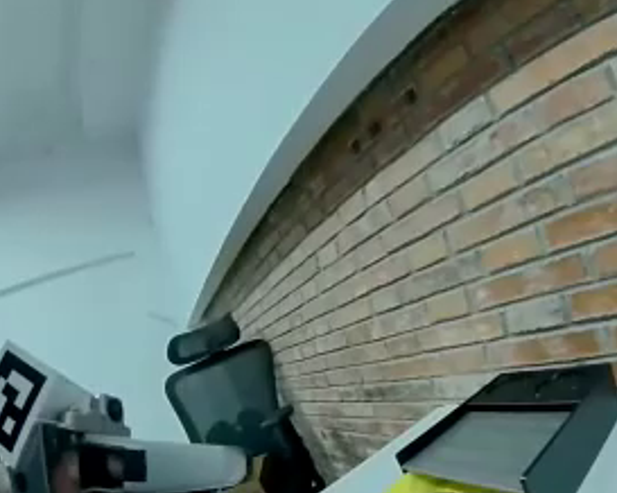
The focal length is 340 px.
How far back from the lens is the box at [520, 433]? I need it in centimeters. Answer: 29.5 centimeters
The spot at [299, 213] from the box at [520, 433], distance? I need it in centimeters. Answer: 88.7 centimeters
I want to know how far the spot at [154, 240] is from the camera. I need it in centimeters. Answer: 287.9 centimeters
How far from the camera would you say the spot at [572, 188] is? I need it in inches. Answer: 15.0 inches
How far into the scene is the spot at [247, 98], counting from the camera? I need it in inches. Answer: 37.2 inches
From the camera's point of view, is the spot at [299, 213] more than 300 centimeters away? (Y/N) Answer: N
